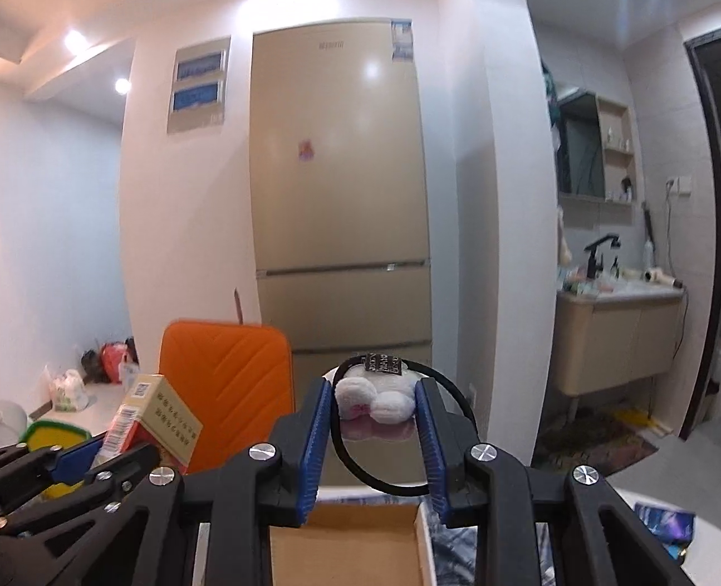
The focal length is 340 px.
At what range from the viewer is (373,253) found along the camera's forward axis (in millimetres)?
974

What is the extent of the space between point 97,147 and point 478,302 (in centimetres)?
342.5

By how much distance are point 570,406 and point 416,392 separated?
193.1 cm

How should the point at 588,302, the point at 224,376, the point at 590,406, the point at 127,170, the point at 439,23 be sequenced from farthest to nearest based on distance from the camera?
the point at 590,406 → the point at 127,170 → the point at 439,23 → the point at 588,302 → the point at 224,376

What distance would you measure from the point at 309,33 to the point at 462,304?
4.098ft

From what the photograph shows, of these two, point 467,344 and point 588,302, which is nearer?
point 588,302

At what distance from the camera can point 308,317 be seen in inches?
39.53

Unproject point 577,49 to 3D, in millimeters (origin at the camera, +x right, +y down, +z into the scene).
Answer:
(1216, -1409, 1282)

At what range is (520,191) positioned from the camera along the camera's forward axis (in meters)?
1.018

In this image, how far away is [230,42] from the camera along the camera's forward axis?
127.6cm

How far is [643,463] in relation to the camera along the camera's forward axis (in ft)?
3.440

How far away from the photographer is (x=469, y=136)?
1.207m

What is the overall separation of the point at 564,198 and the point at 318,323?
132.5 cm

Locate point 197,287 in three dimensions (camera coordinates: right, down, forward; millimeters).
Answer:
(-776, -30, 1498)

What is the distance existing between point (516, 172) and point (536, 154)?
11.5cm

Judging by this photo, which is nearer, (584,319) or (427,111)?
(584,319)

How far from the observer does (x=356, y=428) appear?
0.105 metres

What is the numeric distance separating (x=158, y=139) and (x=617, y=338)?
2.269m

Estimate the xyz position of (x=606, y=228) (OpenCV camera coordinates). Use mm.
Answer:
(1302, -350, 1452)

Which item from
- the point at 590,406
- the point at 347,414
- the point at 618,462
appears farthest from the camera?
the point at 590,406

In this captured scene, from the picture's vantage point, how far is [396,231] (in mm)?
965

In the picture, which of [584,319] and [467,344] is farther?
[467,344]

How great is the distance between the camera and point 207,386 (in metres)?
0.621
